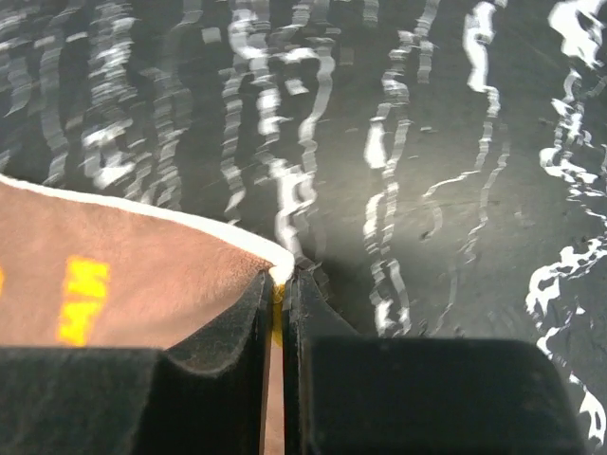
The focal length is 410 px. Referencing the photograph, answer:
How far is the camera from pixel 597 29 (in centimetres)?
23.0

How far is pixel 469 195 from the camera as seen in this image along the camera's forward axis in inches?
9.48

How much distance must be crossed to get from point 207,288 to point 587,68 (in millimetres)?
257

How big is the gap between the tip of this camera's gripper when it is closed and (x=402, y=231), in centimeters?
12.0

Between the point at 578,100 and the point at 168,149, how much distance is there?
0.825 ft

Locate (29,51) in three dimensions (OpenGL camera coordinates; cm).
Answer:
(-20.0, 12.9, -29.9)

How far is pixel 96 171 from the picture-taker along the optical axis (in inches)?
11.28

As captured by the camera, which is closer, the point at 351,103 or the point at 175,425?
the point at 175,425

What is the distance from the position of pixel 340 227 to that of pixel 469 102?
0.11 m

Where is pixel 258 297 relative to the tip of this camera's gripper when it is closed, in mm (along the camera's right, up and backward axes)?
(-4, 0, 37)

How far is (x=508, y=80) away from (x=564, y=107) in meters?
0.04

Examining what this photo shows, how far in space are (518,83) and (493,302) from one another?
0.13 meters

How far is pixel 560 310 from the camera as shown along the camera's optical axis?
0.23m

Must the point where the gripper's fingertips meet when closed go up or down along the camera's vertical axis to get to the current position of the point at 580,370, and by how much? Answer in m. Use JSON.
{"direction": "down", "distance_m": 0.061}

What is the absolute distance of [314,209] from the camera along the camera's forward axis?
258mm

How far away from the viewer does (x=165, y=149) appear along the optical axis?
0.28 metres

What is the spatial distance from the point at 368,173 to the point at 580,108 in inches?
4.89

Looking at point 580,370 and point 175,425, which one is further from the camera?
point 580,370

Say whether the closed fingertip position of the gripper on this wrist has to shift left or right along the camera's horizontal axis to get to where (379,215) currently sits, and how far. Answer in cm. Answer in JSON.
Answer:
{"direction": "right", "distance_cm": 5.4}

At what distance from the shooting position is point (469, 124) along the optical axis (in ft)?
0.79

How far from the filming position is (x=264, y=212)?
264mm

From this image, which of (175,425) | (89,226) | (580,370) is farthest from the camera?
(89,226)

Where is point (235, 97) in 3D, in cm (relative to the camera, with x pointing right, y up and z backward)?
(-4.4, 8.5, -26.9)

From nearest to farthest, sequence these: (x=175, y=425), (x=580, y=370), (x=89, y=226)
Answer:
(x=175, y=425)
(x=580, y=370)
(x=89, y=226)

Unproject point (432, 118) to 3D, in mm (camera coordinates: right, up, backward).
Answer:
(77, 65, -246)

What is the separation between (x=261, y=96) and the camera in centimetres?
26.6

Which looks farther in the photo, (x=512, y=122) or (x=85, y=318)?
(x=85, y=318)
